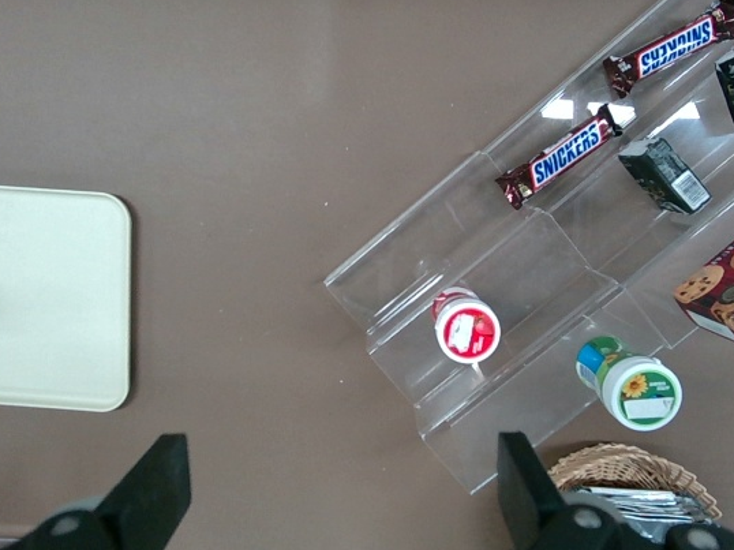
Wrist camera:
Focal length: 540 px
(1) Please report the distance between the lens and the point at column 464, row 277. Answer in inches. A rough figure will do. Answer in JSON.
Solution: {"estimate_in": 23}
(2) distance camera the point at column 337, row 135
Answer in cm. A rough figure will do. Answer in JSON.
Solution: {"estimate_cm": 58}
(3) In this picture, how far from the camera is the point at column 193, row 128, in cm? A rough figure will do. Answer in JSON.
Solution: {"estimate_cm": 59}
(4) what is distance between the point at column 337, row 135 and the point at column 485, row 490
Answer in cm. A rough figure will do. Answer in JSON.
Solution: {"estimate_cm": 45}
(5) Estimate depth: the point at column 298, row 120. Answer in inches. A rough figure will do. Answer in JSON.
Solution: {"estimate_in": 23}
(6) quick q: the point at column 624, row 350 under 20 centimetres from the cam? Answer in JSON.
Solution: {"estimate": false}
